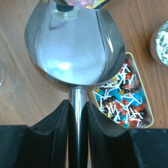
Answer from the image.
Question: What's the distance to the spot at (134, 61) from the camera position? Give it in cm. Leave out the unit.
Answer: 32

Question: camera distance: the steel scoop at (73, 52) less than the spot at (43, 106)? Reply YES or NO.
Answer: YES

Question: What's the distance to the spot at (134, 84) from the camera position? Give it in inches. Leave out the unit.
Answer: 14

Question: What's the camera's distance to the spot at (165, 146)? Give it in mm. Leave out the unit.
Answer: 32

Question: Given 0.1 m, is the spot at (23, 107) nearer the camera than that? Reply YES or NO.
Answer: NO

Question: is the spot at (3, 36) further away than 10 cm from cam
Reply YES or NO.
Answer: YES

